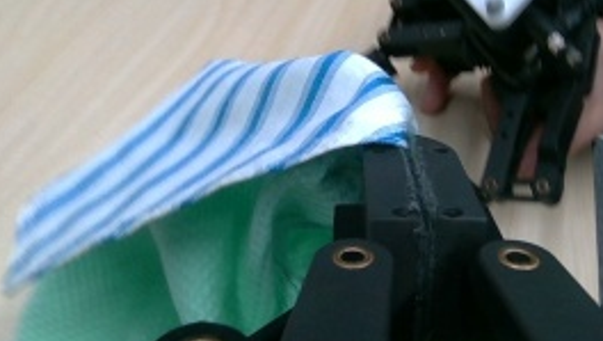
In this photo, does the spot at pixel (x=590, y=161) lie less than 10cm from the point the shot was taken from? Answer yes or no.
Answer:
no
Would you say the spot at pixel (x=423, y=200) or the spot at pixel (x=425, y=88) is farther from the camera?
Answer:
spot at pixel (x=425, y=88)
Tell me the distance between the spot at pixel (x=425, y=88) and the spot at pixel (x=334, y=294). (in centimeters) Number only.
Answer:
25.4
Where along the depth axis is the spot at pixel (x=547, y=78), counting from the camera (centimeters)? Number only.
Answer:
21.0
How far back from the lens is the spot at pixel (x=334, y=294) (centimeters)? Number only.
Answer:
6.5
